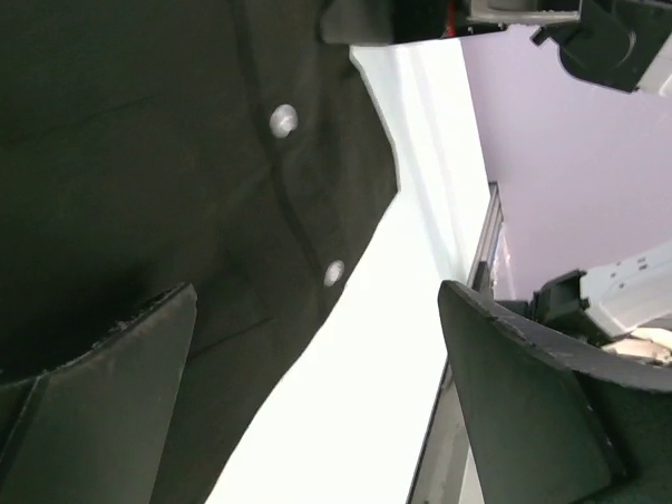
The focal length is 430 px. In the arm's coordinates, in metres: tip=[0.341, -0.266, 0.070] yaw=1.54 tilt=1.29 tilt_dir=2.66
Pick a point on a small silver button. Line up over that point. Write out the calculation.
Small silver button: at (284, 118)
Going straight down, the gripper lands at: (217, 291)
Gap right in the image ≈ 0.029 m
Gap up in the image ≈ 0.083 m
Image right, in the arm's axes = (cos(yaw), sin(yaw)) = (cos(1.54), sin(1.54)) = (0.031, 1.000)
Image up, in the arm's axes = (-sin(yaw), cos(yaw)) = (-1.000, 0.031)
Move = gap right × image right + gap up × image up = 0.029 × (0.031, 1.000) + 0.083 × (-1.000, 0.031) = (-0.082, 0.032) m
Target = tip + move = (0.341, -0.266) + (-0.082, 0.032) = (0.259, -0.234) m
Length of the move = √((-0.082)² + 0.032²) = 0.088 m
Lined up already (within 0.02 m)? 0.088 ≥ 0.02, so no
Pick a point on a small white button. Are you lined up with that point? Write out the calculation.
Small white button: at (333, 274)
Going straight down, the gripper lands at: (217, 291)
Gap right in the image ≈ 0.090 m
Gap up in the image ≈ 0.013 m
Image right, in the arm's axes = (cos(yaw), sin(yaw)) = (cos(1.54), sin(1.54)) = (0.031, 1.000)
Image up, in the arm's axes = (-sin(yaw), cos(yaw)) = (-1.000, 0.031)
Move = gap right × image right + gap up × image up = 0.090 × (0.031, 1.000) + 0.013 × (-1.000, 0.031) = (-0.010, 0.090) m
Target = tip + move = (0.341, -0.266) + (-0.010, 0.090) = (0.331, -0.176) m
Length of the move = √((-0.010)² + 0.090²) = 0.091 m
Lined up (within 0.02 m)? 0.091 ≥ 0.02, so no
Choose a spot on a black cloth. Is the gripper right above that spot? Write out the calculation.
Black cloth: at (126, 172)
Going straight down, the gripper lands at: (217, 291)
Gap right in the image ≈ -0.046 m
Gap up in the image ≈ 0.038 m
Image right, in the arm's axes = (cos(yaw), sin(yaw)) = (cos(1.54), sin(1.54)) = (0.031, 1.000)
Image up, in the arm's axes = (-sin(yaw), cos(yaw)) = (-1.000, 0.031)
Move = gap right × image right + gap up × image up = -0.046 × (0.031, 1.000) + 0.038 × (-1.000, 0.031) = (-0.039, -0.045) m
Target = tip + move = (0.341, -0.266) + (-0.039, -0.045) = (0.302, -0.311) m
Length of the move = √((-0.039)² + (-0.045)²) = 0.060 m
Lined up (within 0.02 m)? 0.060 ≥ 0.02, so no
